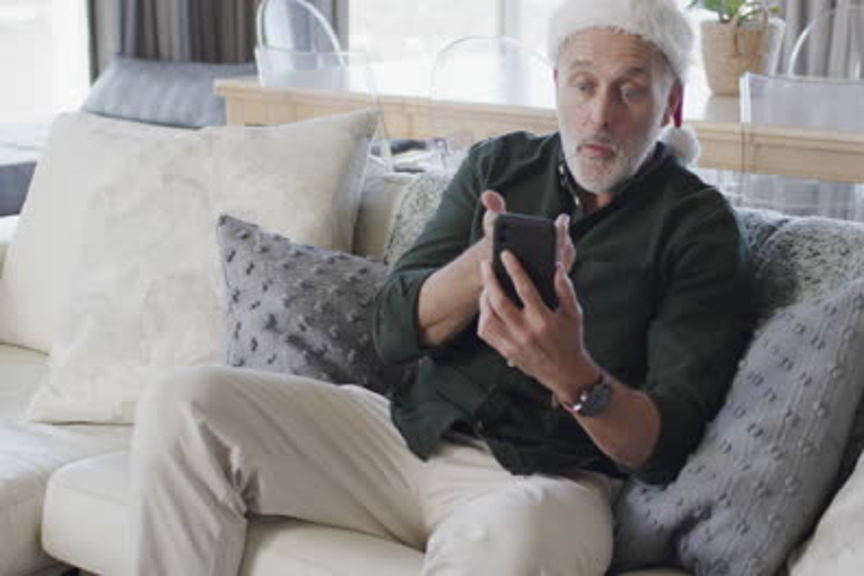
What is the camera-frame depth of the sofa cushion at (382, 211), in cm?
234.0
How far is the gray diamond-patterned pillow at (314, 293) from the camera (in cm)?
206.2
